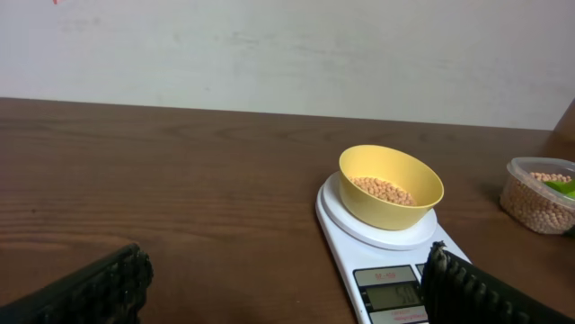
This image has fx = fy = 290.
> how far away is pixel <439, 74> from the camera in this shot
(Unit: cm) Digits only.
67.8
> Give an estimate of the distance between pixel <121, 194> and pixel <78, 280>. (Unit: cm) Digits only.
31.7
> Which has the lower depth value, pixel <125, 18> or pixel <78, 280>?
pixel <78, 280>
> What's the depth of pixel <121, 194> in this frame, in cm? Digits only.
34.6
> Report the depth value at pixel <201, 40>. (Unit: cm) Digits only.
52.2
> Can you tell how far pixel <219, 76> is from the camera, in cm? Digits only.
56.3
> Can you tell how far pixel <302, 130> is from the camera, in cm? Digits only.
58.5
